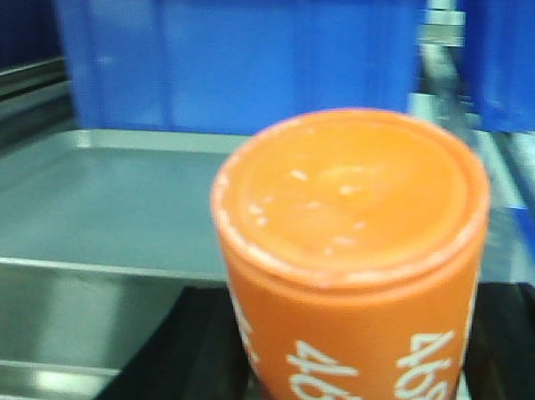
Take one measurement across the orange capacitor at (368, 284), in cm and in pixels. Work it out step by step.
Actual size ≈ 3.8 cm
Edge pixels: (229, 284), (476, 284)
Apparent size = 476 − 229 = 247 px
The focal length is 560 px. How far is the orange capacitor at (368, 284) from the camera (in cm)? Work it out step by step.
Depth = focal length × actual size / apparent size = 560 × 3.8 / 247 = 8.6 cm
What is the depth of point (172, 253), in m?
0.348
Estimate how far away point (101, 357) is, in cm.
31.6
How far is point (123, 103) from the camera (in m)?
0.525
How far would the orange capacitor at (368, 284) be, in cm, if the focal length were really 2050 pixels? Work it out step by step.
Depth = focal length × actual size / apparent size = 2050 × 3.8 / 247 = 31.5 cm
